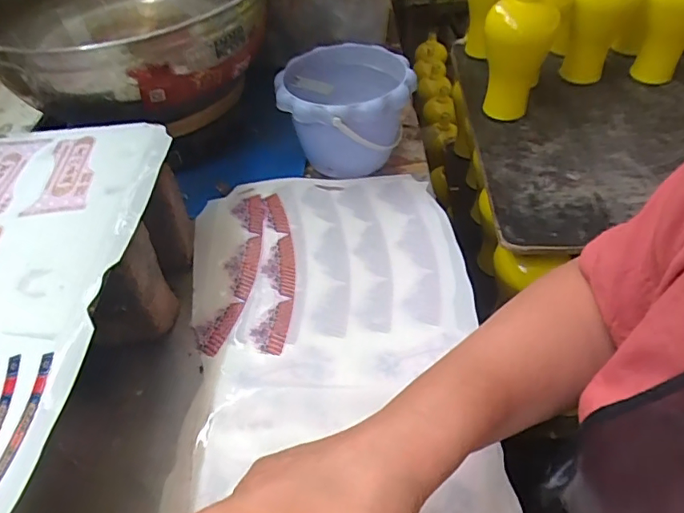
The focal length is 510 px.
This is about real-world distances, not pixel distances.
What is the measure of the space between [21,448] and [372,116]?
0.419m

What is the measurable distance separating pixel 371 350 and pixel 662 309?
250 mm

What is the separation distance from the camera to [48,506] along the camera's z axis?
0.362 meters

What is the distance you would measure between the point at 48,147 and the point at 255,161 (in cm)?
25.7

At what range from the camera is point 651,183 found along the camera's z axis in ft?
2.347

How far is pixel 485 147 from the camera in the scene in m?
0.810

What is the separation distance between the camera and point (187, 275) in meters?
0.532

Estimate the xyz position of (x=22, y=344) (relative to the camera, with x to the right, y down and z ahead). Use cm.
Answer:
(-20.3, 5.6, 32.6)

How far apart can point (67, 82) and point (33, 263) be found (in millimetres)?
213

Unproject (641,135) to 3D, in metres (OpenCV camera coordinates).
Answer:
(0.482, -0.195, 0.823)

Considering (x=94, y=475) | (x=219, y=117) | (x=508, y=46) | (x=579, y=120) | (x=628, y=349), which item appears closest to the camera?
(x=628, y=349)

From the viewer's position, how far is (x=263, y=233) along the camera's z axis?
0.561 m

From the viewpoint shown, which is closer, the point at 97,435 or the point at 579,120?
the point at 97,435

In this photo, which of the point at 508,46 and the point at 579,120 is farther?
the point at 579,120

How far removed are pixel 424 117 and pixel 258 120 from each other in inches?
38.34

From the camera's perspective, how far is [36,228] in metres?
0.402

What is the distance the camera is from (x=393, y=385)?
429mm

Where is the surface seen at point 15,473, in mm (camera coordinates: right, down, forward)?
(-174, 116, 273)

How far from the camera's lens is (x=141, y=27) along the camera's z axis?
618 millimetres

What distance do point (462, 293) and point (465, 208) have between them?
66.0cm

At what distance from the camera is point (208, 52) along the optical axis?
52.0cm

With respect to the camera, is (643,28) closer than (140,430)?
No

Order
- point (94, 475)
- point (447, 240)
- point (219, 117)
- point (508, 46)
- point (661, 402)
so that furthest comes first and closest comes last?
point (508, 46) > point (219, 117) > point (447, 240) > point (94, 475) > point (661, 402)
